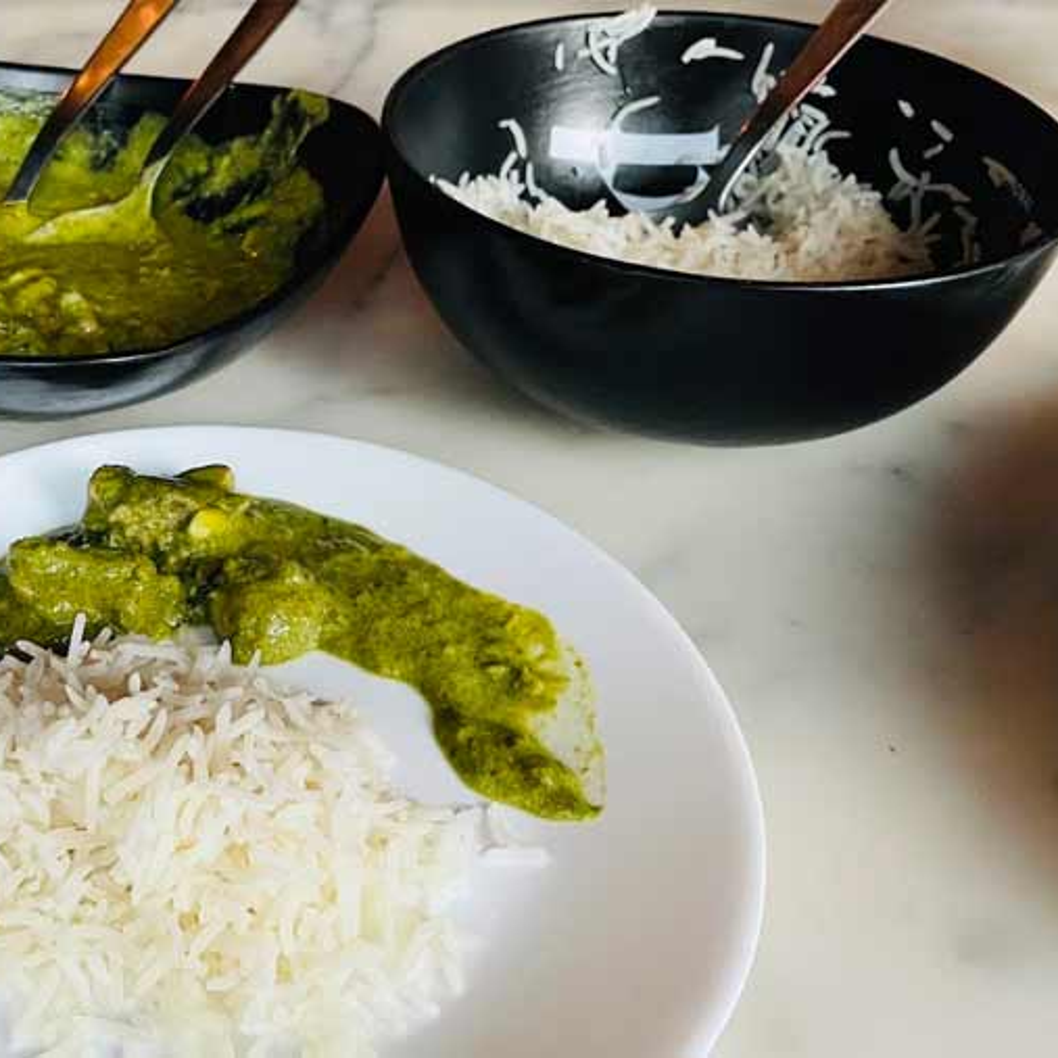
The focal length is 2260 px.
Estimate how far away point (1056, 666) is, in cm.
57.8
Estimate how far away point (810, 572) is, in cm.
60.8
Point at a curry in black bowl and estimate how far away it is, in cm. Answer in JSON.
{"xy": [44, 272], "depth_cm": 68.0}
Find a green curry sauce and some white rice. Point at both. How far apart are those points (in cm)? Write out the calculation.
Green curry sauce: at (282, 612), depth ≈ 56.3 cm
White rice: at (729, 241), depth ≈ 66.0 cm
Difference across the image ≈ 16.8 cm
Depth difference = 66.0 - 56.3 = 9.7 cm
Total distance = sqrt(difference across the image^2 + depth difference^2) = sqrt(16.8^2 + 9.7^2) = 19.4 cm
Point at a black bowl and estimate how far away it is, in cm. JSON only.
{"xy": [714, 320], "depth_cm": 56.4}
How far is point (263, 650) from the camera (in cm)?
56.2
